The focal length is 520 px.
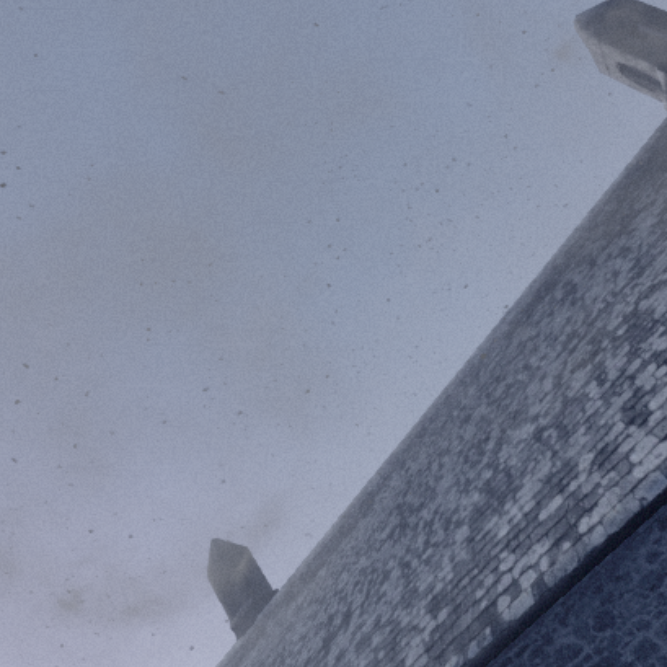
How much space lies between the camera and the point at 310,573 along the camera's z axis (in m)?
17.7

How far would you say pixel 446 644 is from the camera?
848cm

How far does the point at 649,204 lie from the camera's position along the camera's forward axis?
11.4 meters

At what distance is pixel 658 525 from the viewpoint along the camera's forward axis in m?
6.56

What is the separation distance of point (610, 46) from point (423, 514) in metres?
13.0

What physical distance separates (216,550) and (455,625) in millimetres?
15545

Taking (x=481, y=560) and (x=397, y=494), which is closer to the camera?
(x=481, y=560)

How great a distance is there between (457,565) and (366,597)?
3746mm

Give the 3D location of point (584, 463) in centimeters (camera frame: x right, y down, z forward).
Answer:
(420, 219, 812)

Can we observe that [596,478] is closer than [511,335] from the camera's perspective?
Yes

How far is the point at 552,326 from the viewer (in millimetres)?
12048

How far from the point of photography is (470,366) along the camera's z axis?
1545 cm

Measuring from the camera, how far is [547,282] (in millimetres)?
14023

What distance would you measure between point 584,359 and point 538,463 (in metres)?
2.36

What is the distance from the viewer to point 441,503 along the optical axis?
1171 cm

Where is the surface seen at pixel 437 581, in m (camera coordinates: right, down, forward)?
(2.13, 5.01, 9.87)

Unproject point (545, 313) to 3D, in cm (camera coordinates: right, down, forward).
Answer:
(543, -44, 1287)

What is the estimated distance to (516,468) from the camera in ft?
32.2

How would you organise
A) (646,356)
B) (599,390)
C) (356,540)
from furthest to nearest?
(356,540) > (599,390) > (646,356)

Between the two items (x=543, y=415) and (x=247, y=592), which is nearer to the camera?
(x=543, y=415)

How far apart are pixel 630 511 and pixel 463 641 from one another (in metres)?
3.63

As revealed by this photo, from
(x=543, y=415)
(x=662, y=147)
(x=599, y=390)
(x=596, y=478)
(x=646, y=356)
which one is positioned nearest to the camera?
(x=596, y=478)

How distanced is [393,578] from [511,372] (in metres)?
5.71
